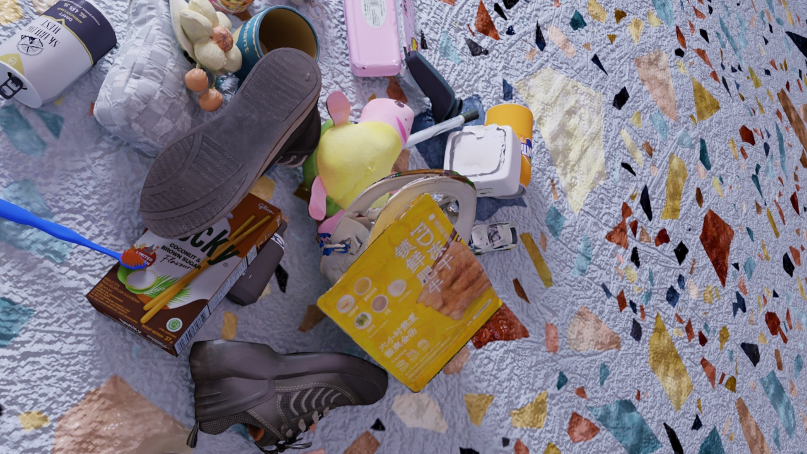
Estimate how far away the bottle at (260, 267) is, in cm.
67.2
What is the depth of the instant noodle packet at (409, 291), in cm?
66.0
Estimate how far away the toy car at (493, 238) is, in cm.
91.4
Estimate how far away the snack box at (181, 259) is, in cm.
61.4
